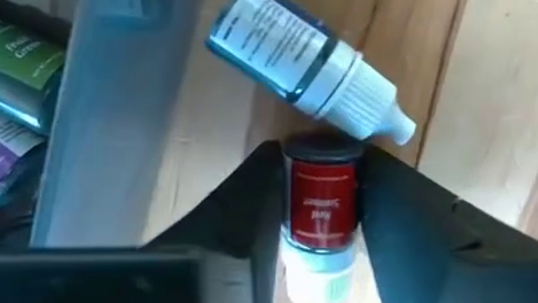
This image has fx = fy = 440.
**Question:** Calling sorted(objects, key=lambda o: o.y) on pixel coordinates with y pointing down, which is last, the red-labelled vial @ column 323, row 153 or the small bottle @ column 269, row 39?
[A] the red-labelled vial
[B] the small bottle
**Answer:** A

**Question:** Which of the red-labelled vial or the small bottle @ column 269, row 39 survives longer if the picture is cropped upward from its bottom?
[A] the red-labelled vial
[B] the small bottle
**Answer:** B

